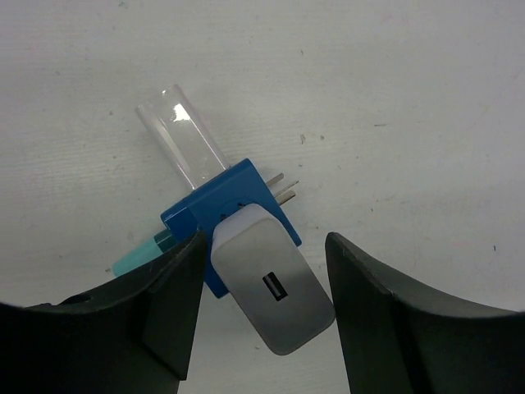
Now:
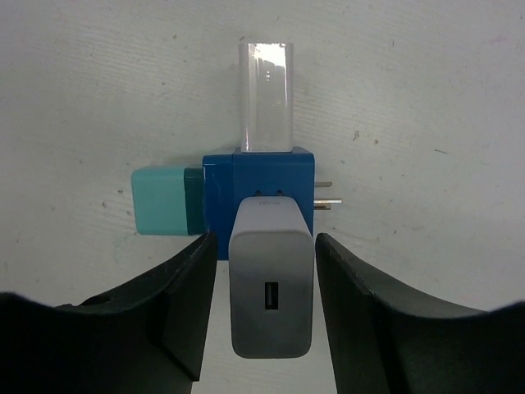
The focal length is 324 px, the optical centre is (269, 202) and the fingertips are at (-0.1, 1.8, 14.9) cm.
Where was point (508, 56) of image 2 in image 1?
[399, 29]
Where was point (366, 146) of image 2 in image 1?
[315, 145]
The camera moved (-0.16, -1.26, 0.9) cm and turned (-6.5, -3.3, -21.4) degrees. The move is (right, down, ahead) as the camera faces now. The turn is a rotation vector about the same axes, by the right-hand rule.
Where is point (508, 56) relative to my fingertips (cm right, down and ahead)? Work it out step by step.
Match in image 1: (399, 29)
Lens distortion: small
Without the rotation = (399, 29) rotated by (6.5, 3.3, 21.4) degrees = (497, 44)
Parallax in y = 44 - 56 = -12 px
Pixels from centre = 44 - 202 = -158 px
Depth = (focal length * move down - pixels from centre * move ahead) / parallax = (324 * (-1.26) - (-158) * 0.9) / (-12) = (-408.24 - (-142.2)) / (-12) = -266.04 / (-12) = 22.2 cm
Right of the camera ≈ 16.6 cm
Down from the camera ≈ -10.2 cm
From the fingertips = (right, down, depth) - fingertips = (16.6, -10.2, 22.2) - (-0.1, 1.8, 14.9) = (16.7, -12.0, 7.3) cm
Would closing now pinch that exact spot? no
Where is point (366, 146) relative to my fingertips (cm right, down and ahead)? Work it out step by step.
Match in image 1: (315, 145)
Lens distortion: small
Without the rotation = (315, 145) rotated by (6.5, 3.3, 21.4) degrees = (360, 131)
Parallax in y = 131 - 146 = -15 px
Pixels from centre = 131 - 202 = -71 px
Depth = (focal length * move down - pixels from centre * move ahead) / parallax = (324 * (-1.26) - (-71) * 0.9) / (-15) = (-408.24 - (-63.9)) / (-15) = -344.34 / (-15) = 23.0 cm
Right of the camera = (x - centre x) * depth / focal length = (366 - 269) * 23.0 / 324 = 6.9 cm
Down from the camera = (y - centre y) * depth / focal length = (146 - 202) * 23.0 / 324 = -4.0 cm
From the fingertips = (right, down, depth) - fingertips = (6.9, -4.0, 23.0) - (-0.1, 1.8, 14.9) = (7.0, -5.8, 8.1) cm
Would closing now pinch that exact spot? no
